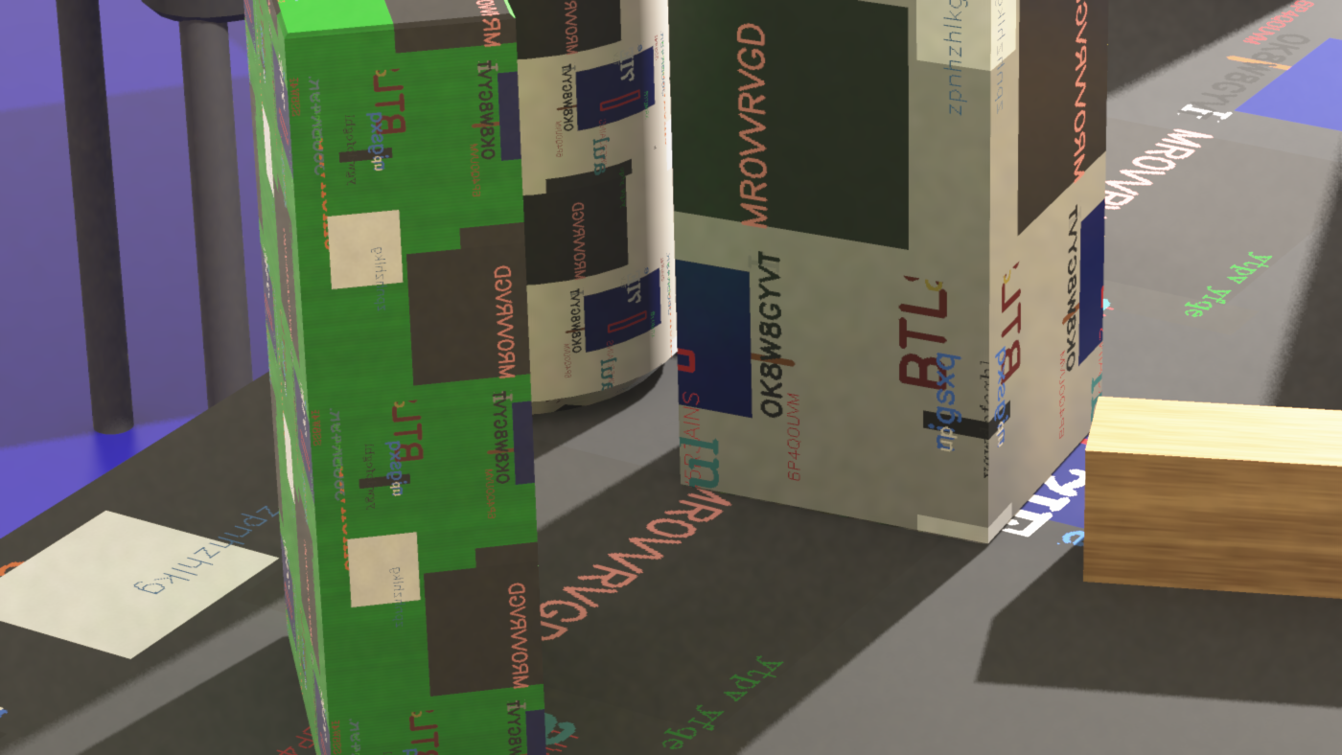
Q1. How much distance separates the camera from the spot at (1291, 554)?
A1. Depth: 0.936 m.

Q2. Work out how far the spot at (648, 336) is from the camera's viewpoint.
A2. The camera is 1.031 m from the spot at (648, 336).

Q3. What depth does the camera see the spot at (521, 520) at?
A3. It's 0.837 m away.

Q4. Could you check if the spot at (1080, 430) is closer to the camera than 2 m?
A4. Yes

